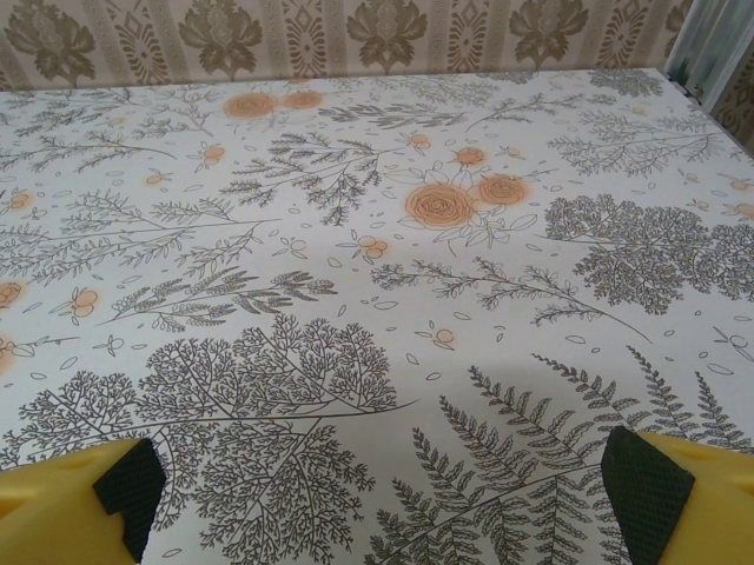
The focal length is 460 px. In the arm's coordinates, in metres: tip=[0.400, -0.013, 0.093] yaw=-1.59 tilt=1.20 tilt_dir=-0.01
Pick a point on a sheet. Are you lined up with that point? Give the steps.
Sheet: pixel (378, 305)
Where the gripper would land if it went straight down: (388, 554)
Gap right in the image ≈ -0.002 m
Gap up in the image ≈ 0.106 m
Image right, in the arm's axes = (cos(yaw), sin(yaw)) = (cos(-1.59), sin(-1.59)) = (-0.019, -1.000)
Image up, in the arm's axes = (-sin(yaw), cos(yaw)) = (1.000, -0.019)
Move = gap right × image right + gap up × image up = -0.002 × (-0.019, -1.000) + 0.106 × (1.000, -0.019) = (0.106, 0.000) m
Goal = tip + move = (0.400, -0.013) + (0.106, 0.000) = (0.506, -0.013) m
Length of the move = √(0.106² + 0.000²) = 0.106 m
Lined up (within 0.02 m)? 0.106 ≥ 0.02, so no
